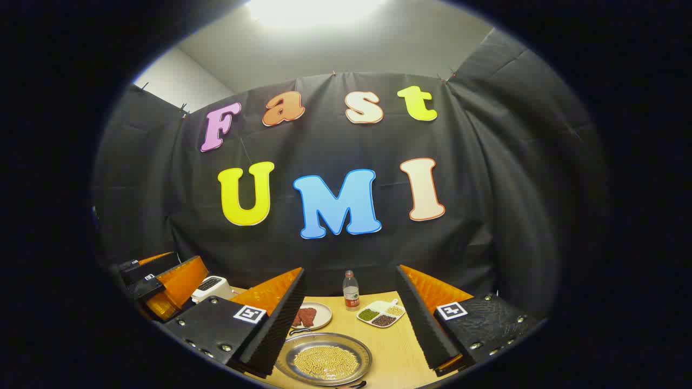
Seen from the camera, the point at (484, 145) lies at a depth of 68.7 centimetres.
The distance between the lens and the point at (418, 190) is 73.6 centimetres.
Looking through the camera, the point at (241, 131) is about 75.5 centimetres away.
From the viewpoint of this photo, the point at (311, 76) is 80.4 centimetres away.
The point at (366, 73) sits 80.7 centimetres from the camera.
